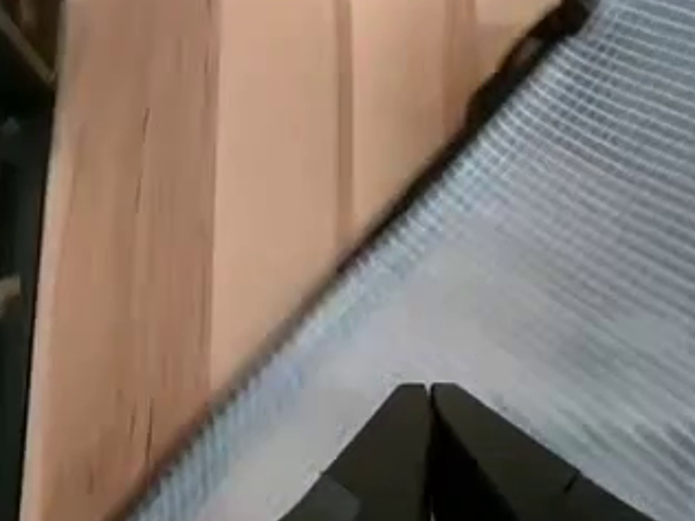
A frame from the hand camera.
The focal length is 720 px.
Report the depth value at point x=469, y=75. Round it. 25 centimetres
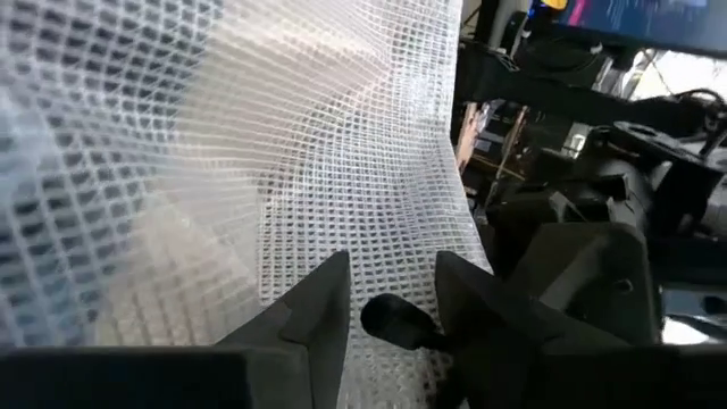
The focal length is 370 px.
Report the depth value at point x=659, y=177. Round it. 22 centimetres
